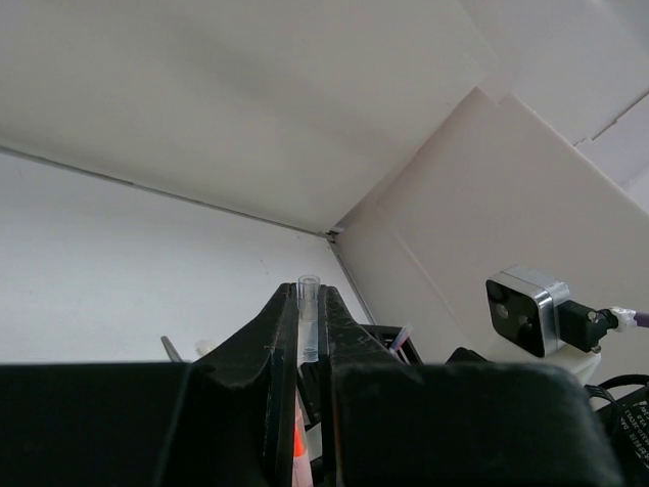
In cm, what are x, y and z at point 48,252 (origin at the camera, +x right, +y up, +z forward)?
(-34.7, -1.1, 50.0)

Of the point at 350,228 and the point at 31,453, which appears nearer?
the point at 31,453

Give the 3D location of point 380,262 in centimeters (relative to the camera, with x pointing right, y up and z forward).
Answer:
(14.4, -4.9, 102.3)

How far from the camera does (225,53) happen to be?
594 millimetres

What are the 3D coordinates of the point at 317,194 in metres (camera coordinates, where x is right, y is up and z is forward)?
(-0.017, 0.112, 0.928)

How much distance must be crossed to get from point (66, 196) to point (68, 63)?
180mm

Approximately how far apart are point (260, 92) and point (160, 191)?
0.835ft

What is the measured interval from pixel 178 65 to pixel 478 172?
62.7 cm

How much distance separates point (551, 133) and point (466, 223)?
239 mm

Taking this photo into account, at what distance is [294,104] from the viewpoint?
71.1 centimetres

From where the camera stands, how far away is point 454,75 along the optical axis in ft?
2.625

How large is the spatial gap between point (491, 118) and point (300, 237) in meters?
0.499

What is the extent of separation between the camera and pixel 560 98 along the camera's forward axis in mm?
1011

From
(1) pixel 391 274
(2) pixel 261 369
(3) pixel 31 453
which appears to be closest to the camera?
(3) pixel 31 453

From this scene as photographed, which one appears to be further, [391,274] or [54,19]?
[391,274]

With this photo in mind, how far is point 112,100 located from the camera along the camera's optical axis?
1.915 ft

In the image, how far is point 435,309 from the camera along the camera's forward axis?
2.966ft

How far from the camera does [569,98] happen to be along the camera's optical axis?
1.026 metres

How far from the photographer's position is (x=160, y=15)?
20.58 inches

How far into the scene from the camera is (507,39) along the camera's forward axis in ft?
2.599

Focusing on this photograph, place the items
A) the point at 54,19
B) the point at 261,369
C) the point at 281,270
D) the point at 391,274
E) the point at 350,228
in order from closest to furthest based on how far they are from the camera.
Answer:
the point at 261,369 → the point at 54,19 → the point at 281,270 → the point at 391,274 → the point at 350,228

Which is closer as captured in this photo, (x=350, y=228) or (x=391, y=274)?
(x=391, y=274)

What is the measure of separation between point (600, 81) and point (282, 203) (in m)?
0.878
